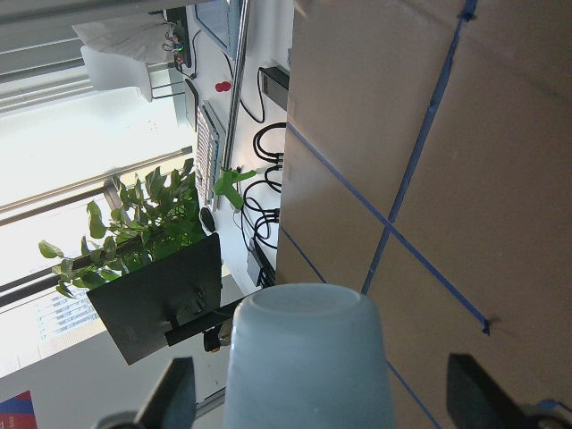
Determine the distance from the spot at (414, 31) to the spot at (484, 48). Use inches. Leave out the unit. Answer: 2.9
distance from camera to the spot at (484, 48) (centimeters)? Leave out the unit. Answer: 32.4
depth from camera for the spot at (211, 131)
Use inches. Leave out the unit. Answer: 42.7
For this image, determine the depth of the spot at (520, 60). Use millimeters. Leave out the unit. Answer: 303
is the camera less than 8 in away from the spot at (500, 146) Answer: No
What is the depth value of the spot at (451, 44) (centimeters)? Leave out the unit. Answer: 34.7
